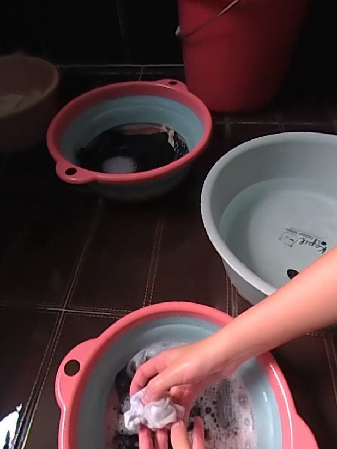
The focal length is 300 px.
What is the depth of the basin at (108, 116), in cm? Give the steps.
Opposite edges: (45, 139), (209, 139)
Physical span ≈ 38.3 cm
Span in the image = 209 − 45 = 164 px
Distance from the camera = focal length × physical span / span in the image = 300 × 38.3 / 164 = 70.1 cm
